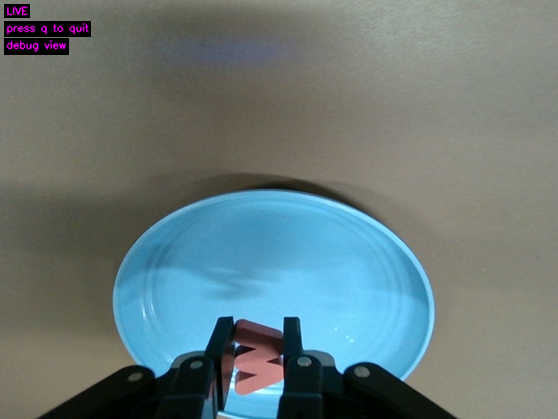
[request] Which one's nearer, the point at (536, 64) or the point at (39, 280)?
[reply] The point at (536, 64).
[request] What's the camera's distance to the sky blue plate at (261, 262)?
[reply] 20.6cm.
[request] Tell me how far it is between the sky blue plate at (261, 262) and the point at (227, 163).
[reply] 6.4cm.
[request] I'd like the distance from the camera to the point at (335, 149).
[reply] 17.8cm.
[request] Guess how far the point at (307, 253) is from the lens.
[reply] 20.3cm.
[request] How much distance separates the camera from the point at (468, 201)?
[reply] 18.9cm.
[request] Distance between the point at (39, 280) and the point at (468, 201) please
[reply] 27.8cm.
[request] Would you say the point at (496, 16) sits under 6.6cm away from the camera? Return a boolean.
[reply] False
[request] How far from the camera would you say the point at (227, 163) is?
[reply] 18.3cm.
